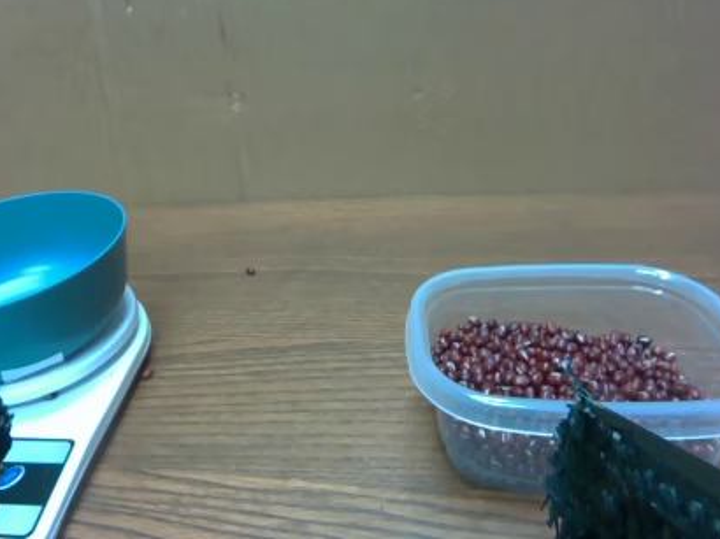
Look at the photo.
Is the bowl seen at 36,251 located right or left of the gripper in the camera view?
Left.

Which lateral direction should the end effector move to line up with the white scale seen at 58,425?
Left.

